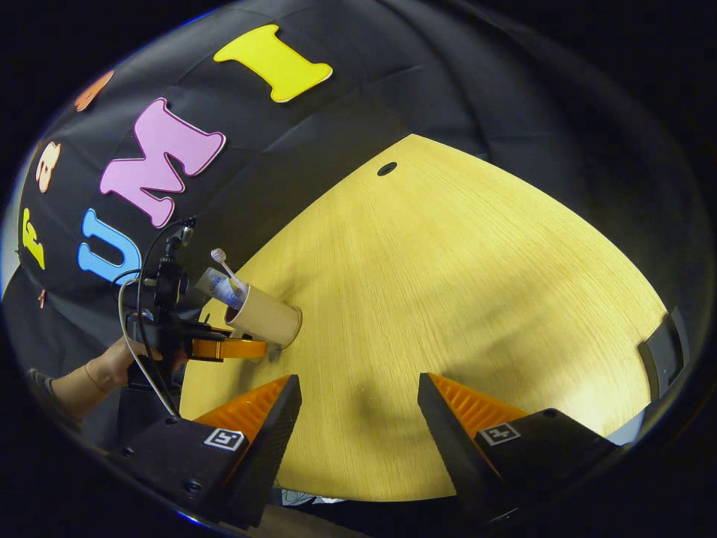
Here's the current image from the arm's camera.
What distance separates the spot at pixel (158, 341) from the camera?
20.8 cm.
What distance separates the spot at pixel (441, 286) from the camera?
24.1 cm.
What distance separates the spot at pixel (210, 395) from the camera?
45.1 cm.
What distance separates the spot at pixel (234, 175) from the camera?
53.7 cm.
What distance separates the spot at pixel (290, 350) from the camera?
34.3 cm.
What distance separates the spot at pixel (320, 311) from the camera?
35.5 cm.
